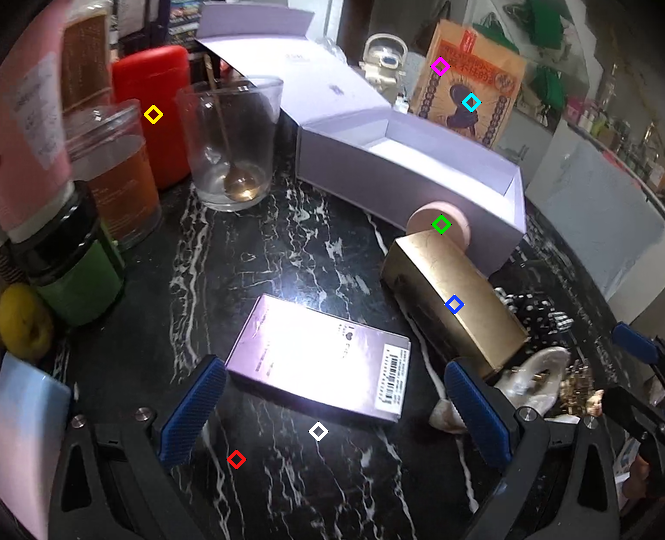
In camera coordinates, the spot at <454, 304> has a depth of 5.3 inches.
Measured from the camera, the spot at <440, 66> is 11.2 inches away.
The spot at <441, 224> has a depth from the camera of 7.2 inches.
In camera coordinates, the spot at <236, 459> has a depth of 3.9 inches.
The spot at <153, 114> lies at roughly 6.5 inches from the camera.
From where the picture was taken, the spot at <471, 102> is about 12.2 inches away.
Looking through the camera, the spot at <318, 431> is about 4.5 inches away.
